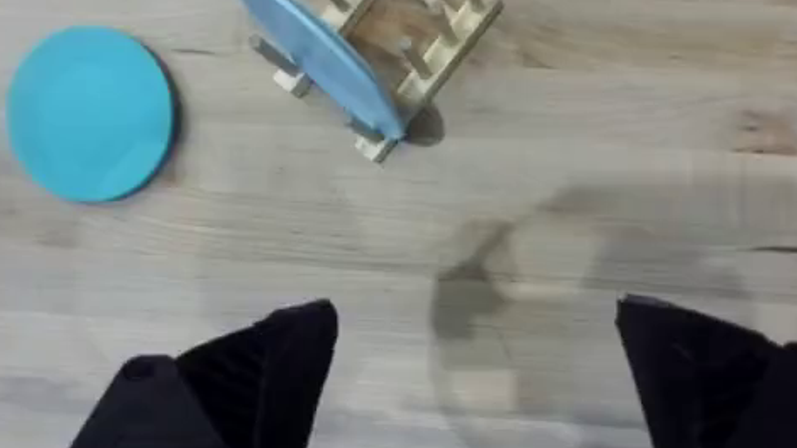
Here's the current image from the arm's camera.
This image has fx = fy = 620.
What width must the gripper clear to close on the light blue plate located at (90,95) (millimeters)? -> 115 millimeters
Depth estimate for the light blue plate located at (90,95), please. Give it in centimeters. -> 41.0 centimeters
